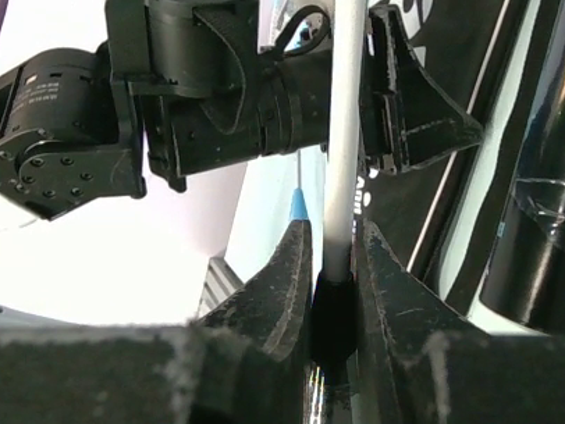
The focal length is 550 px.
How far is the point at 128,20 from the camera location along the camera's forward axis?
9.45 inches

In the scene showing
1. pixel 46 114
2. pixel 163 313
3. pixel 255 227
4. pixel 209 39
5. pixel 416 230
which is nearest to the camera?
pixel 209 39

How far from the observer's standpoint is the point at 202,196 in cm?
89.2

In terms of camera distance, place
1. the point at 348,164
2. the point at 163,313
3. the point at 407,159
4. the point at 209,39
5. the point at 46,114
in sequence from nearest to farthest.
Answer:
the point at 348,164
the point at 209,39
the point at 46,114
the point at 407,159
the point at 163,313

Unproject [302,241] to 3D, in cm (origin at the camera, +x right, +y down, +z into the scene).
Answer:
(0.5, 0.6, 12.3)

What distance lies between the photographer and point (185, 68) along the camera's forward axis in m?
0.25

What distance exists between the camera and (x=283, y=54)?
308 millimetres

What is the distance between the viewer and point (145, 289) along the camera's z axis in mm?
910

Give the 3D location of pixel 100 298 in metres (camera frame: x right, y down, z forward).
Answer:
(-0.279, 0.132, 0.887)

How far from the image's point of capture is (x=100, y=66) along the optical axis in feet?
1.00

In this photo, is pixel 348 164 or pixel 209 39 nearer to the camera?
pixel 348 164

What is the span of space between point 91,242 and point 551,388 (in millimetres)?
878

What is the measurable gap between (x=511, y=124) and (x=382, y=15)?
0.12 m

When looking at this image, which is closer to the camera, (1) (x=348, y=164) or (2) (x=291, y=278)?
(2) (x=291, y=278)

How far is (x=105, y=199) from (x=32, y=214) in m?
0.55

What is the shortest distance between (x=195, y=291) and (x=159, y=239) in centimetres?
11.3

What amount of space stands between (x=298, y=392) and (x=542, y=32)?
0.33 metres

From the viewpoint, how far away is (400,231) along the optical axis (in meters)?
0.40

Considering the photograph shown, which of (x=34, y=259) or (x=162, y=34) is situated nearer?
(x=162, y=34)

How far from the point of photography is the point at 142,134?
0.948 ft

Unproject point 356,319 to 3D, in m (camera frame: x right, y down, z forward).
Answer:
(0.016, 0.023, 0.116)

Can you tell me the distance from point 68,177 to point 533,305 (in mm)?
236

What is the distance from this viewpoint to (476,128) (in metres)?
0.35
